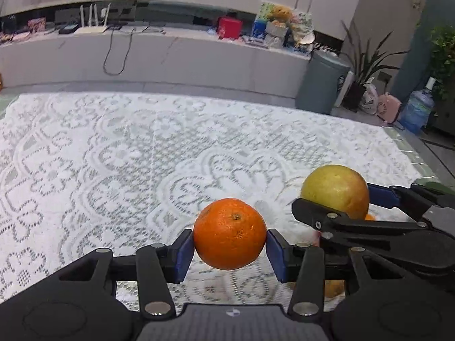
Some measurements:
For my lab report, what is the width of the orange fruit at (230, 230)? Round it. My estimate is 4 cm.
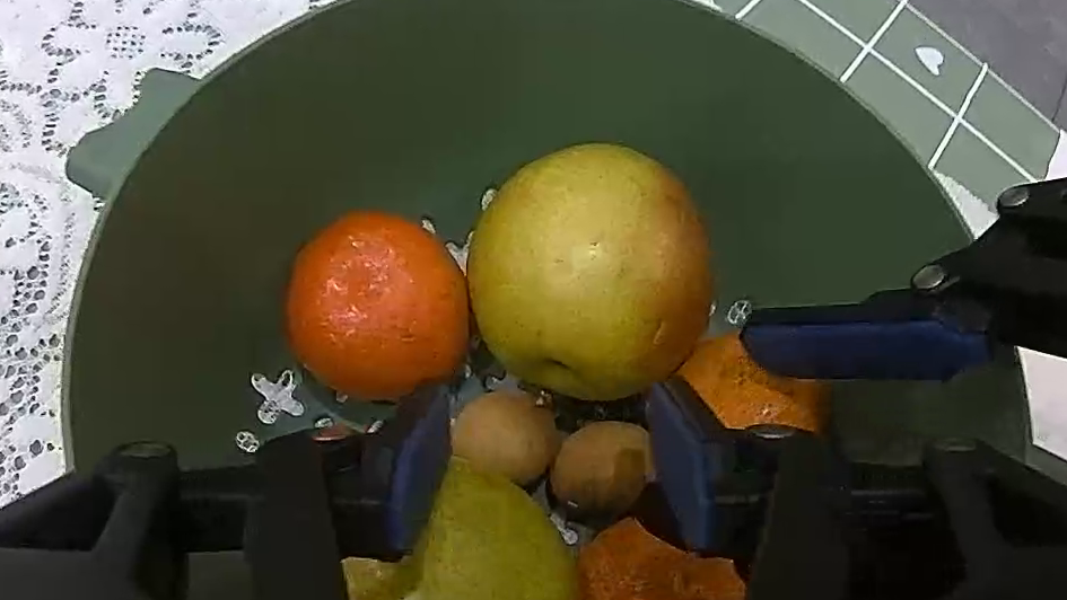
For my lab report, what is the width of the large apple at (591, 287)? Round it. My estimate is 6 cm.
